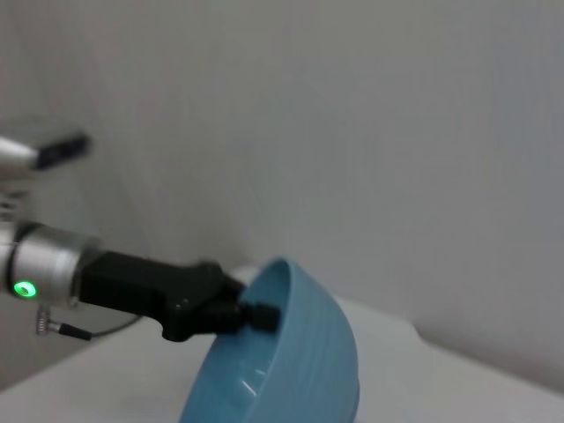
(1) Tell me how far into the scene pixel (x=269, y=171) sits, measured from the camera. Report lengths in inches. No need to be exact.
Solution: Around 29 inches.
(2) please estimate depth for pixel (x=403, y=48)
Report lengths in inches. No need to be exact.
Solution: It's 20 inches away.
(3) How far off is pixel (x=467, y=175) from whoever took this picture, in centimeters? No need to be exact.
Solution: Approximately 52 centimeters.
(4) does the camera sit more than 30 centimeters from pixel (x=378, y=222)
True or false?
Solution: true
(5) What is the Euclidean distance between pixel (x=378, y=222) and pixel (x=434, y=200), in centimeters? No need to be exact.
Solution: Close to 9 centimeters.
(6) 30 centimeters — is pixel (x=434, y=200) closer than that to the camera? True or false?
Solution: false
